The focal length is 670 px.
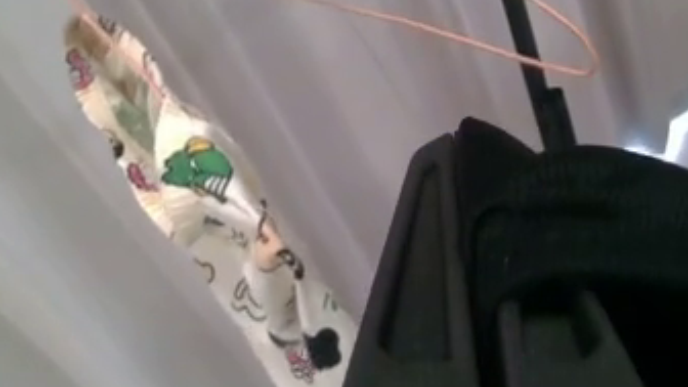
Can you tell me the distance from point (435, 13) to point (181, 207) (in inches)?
31.84

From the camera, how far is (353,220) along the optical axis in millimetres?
1279

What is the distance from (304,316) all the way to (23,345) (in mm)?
644

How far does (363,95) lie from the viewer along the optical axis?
46.77 inches

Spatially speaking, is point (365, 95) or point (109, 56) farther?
point (365, 95)

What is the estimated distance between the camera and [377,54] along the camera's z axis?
1.17 meters

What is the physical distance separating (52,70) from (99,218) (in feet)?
0.76

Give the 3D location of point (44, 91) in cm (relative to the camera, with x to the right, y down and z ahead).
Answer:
(-40.6, -14.1, 93.7)

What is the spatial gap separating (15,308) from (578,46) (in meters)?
1.13

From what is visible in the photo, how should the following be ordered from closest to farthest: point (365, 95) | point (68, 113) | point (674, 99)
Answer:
point (68, 113) → point (365, 95) → point (674, 99)

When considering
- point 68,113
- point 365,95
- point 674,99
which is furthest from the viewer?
point 674,99

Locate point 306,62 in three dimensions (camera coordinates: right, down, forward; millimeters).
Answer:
(-62, -220, 1115)

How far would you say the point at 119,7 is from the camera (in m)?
0.94

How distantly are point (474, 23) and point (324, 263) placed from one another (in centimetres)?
53.4

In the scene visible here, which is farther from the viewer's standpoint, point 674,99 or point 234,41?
point 674,99

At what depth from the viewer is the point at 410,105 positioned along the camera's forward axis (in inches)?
49.00

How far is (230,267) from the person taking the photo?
1.812 ft

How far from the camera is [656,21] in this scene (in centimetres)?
143.6

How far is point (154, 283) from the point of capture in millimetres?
1123

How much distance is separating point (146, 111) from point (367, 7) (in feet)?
2.33

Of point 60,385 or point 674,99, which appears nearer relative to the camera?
point 60,385

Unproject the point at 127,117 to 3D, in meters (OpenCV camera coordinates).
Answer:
(-0.156, -0.056, 0.497)

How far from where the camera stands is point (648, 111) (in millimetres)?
1535
